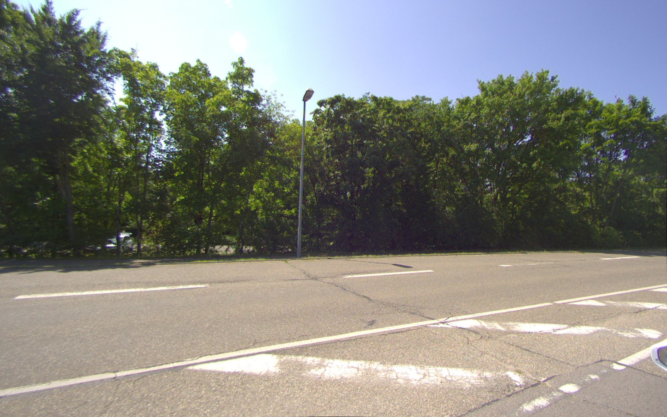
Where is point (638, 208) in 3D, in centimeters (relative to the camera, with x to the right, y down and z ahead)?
(2936, -22, 3320)

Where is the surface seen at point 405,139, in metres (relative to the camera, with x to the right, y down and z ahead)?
(3.78, -3.76, 18.68)

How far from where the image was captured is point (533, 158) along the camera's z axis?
62.1 feet

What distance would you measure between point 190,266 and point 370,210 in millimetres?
12176

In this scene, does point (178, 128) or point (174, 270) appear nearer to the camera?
point (174, 270)

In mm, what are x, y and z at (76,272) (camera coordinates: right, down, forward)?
(-5925, 1348, 7800)

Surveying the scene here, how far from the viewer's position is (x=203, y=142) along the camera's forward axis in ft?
52.0

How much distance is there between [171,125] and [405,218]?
44.6ft

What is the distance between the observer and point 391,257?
38.5 ft

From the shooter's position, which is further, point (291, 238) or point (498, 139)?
point (498, 139)

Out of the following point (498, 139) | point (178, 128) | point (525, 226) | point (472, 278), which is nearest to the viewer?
point (472, 278)

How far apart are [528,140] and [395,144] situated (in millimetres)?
9155

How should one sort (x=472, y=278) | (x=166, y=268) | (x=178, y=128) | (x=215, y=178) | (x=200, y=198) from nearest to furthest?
(x=472, y=278), (x=166, y=268), (x=178, y=128), (x=200, y=198), (x=215, y=178)

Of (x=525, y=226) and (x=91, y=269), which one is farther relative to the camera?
(x=525, y=226)

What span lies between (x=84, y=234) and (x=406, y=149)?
56.4 feet

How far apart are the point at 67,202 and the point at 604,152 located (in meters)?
33.9

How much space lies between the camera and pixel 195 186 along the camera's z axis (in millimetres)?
18005

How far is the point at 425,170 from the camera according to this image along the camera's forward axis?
2057 centimetres

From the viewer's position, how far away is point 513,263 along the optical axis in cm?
1075

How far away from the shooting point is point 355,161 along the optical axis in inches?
705

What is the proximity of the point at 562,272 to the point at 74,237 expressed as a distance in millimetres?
19664

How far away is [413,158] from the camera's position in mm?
18512

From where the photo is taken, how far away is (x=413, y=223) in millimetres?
20171
